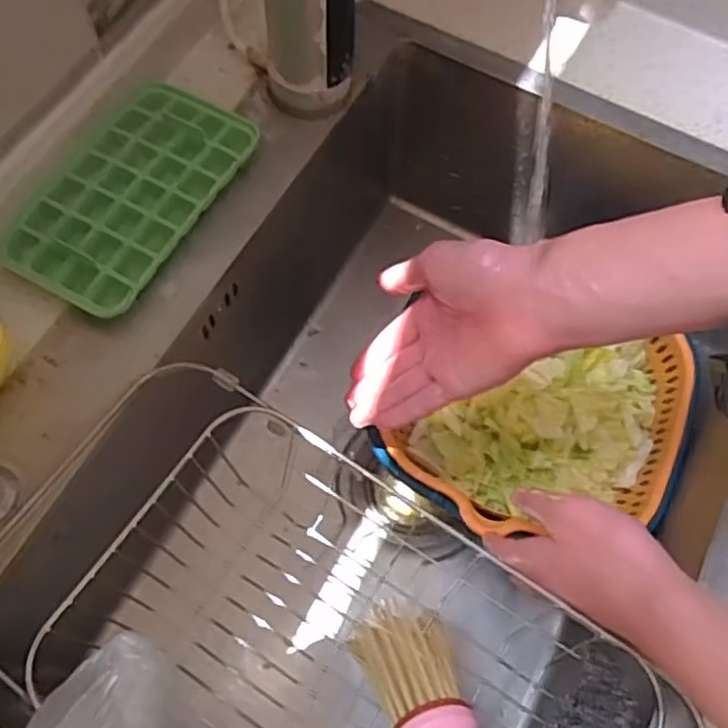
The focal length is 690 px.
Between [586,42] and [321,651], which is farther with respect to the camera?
[586,42]

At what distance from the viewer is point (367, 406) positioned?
472 millimetres

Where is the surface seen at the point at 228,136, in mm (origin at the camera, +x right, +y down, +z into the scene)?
(-96, -161, 494)

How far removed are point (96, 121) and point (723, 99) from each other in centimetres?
48.8

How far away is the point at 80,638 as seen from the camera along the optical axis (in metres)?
0.543

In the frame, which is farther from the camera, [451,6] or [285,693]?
[451,6]

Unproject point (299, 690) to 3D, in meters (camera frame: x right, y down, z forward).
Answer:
(-0.041, 0.208, 0.439)

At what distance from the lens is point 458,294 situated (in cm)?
39.3

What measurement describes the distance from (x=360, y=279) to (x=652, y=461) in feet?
1.035

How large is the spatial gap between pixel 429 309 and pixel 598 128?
9.38 inches

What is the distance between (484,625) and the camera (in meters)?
0.571

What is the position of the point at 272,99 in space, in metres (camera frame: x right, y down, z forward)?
(-0.070, -0.204, 0.537)

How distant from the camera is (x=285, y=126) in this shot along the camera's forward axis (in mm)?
527

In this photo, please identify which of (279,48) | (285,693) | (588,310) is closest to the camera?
(588,310)

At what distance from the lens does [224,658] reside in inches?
17.26

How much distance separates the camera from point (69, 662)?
1.768 feet

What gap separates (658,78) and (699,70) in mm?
38

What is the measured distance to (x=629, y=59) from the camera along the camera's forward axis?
0.576 metres

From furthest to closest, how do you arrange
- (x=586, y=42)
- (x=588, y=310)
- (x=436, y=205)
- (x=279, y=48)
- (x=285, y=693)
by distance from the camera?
1. (x=436, y=205)
2. (x=586, y=42)
3. (x=279, y=48)
4. (x=285, y=693)
5. (x=588, y=310)

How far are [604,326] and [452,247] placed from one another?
95 mm

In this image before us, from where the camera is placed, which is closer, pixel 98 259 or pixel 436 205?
pixel 98 259

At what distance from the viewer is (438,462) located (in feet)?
1.918

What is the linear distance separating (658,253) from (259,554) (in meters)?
0.318
